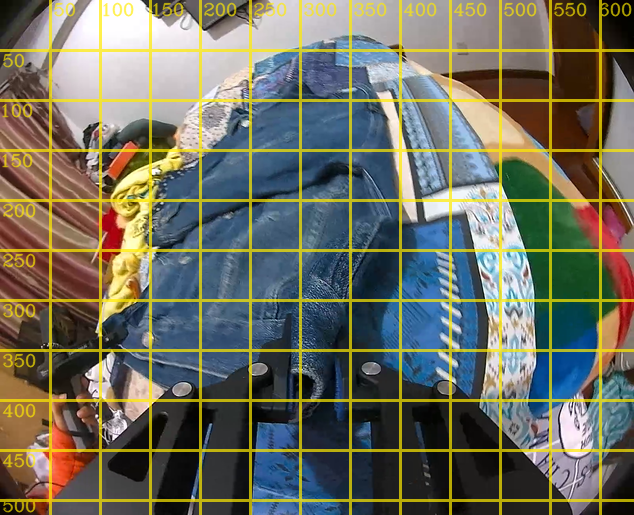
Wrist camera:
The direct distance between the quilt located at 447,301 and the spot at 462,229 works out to 0.062 m.
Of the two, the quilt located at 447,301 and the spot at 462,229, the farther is the spot at 462,229.
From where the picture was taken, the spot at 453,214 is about 0.169 m away.
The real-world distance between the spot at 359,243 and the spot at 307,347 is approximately 0.072 m.
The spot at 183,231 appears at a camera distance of 0.359 m.
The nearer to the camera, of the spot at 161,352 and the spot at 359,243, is the spot at 359,243.
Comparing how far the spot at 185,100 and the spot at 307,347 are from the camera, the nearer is the spot at 307,347.
